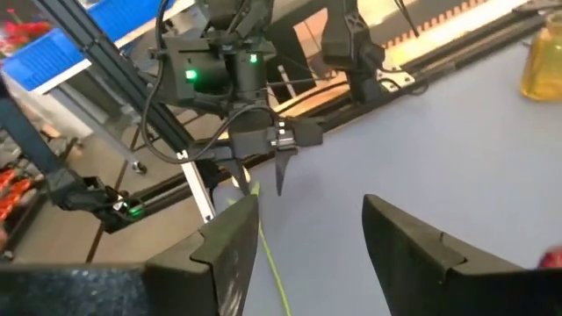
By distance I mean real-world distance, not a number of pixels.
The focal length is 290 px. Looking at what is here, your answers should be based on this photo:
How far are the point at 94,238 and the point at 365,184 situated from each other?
2.506 metres

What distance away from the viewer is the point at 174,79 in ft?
1.030

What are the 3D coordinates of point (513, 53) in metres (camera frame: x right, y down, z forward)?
(0.402, -0.188, 0.499)

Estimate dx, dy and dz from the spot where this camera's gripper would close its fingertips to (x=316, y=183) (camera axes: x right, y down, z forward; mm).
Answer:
(42, 22, 377)

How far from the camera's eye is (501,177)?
0.359 metres

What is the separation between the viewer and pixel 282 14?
786 millimetres

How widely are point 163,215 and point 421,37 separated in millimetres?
708

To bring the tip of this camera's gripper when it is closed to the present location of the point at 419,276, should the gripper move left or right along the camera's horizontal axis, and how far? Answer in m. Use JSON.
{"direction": "right", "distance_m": 0.021}

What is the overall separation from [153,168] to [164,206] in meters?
2.117

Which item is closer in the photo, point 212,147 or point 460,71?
point 212,147

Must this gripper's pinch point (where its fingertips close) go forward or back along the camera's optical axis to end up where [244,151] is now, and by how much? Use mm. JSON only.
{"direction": "forward", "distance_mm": 242}

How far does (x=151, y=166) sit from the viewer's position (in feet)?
8.472

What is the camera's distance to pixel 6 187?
2929 mm

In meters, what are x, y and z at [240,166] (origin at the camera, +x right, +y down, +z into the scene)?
(-0.064, 0.008, 0.402)

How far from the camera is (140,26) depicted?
1.786m

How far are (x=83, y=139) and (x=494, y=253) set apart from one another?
4.414 metres

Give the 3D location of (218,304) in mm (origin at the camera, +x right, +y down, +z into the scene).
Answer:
(-15, 32, 63)

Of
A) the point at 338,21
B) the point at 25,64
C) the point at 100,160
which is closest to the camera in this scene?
the point at 338,21

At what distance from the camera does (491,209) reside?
1.111 ft

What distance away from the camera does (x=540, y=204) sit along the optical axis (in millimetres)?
319

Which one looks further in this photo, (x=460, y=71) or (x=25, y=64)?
(x=25, y=64)

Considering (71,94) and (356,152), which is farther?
(71,94)

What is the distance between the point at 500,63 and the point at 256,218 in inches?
23.17

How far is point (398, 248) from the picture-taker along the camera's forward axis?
7.7 cm

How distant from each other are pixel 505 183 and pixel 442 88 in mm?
230

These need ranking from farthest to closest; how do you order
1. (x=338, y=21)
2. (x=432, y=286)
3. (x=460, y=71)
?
(x=460, y=71)
(x=338, y=21)
(x=432, y=286)

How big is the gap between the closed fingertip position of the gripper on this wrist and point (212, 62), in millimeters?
276
